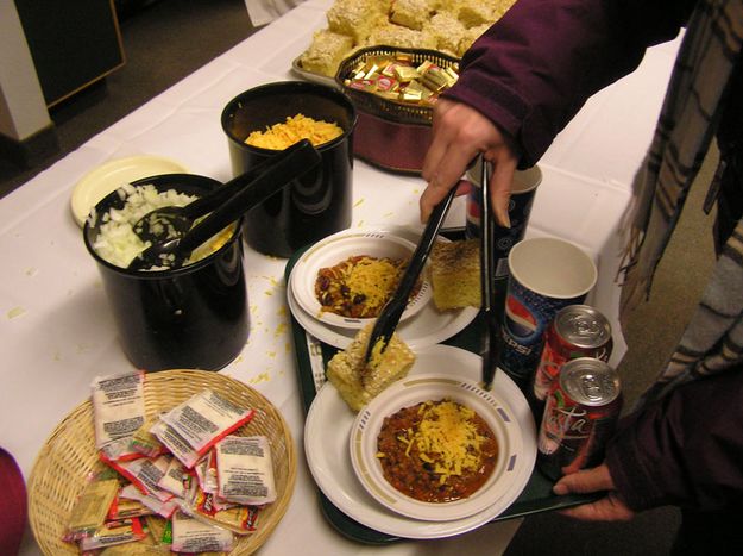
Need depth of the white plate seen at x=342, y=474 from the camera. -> 96.7 centimetres
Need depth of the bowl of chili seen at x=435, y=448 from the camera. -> 96.3 centimetres
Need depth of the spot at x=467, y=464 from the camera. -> 95.3 centimetres
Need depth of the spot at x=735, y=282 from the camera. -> 90.6 centimetres
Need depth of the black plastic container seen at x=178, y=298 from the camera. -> 99.0 centimetres
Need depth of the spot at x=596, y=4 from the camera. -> 102.1 centimetres
